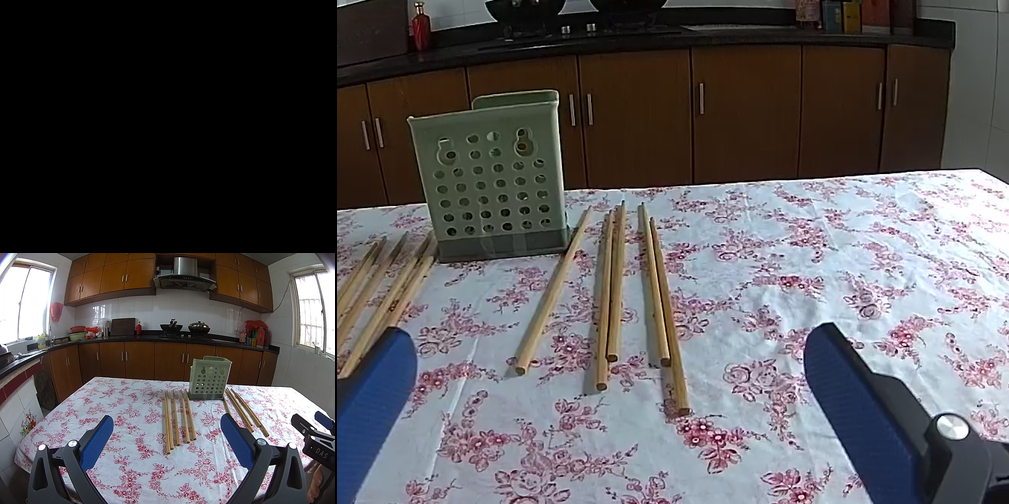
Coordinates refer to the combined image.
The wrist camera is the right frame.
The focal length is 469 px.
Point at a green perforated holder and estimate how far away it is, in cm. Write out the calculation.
Location: (493, 192)
Endpoints: (422, 186), (563, 170)
Size in pixels = sqrt((563 - 422)**2 + (186 - 170)**2) = 142 px
Real size ~ 12.7 cm
Depth = focal length * real size / size in pixels = 469 * 12.7 / 142 = 41.9 cm
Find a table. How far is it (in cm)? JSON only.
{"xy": [918, 283], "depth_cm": 33.2}
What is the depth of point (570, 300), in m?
0.356
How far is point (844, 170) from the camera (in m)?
1.667
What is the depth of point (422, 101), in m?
1.474
